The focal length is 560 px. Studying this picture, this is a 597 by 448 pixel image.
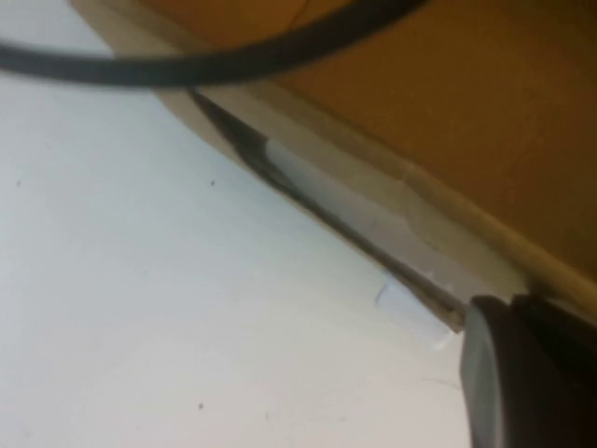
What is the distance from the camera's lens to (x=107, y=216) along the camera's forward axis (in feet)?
1.49

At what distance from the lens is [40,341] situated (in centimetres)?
42.7

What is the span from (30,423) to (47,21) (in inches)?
14.03

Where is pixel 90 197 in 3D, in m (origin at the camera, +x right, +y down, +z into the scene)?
(-0.163, -0.027, 0.463)

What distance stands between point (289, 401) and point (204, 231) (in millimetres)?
141

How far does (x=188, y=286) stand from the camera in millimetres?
421

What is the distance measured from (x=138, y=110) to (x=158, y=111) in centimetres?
1.8

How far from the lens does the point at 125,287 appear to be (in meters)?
0.43

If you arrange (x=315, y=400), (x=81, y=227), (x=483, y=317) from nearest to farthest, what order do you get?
(x=483, y=317) < (x=315, y=400) < (x=81, y=227)

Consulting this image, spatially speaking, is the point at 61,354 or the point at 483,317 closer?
the point at 483,317

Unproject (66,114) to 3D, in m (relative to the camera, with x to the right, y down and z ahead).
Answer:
(-0.195, -0.101, 0.494)

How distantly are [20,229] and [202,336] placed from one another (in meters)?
0.18

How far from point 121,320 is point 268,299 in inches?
4.43

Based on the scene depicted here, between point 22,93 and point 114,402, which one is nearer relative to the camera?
point 114,402

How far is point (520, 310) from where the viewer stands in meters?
0.10

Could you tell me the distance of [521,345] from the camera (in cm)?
9.0

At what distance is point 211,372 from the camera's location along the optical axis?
39.6 centimetres

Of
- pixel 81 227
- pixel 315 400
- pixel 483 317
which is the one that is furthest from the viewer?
pixel 81 227

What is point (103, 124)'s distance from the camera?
0.48 m

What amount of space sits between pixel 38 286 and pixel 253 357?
183mm

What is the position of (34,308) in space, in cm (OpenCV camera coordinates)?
(-19.8, 6.0, 43.8)

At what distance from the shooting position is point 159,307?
16.53 inches

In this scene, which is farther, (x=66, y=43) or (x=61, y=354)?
(x=66, y=43)
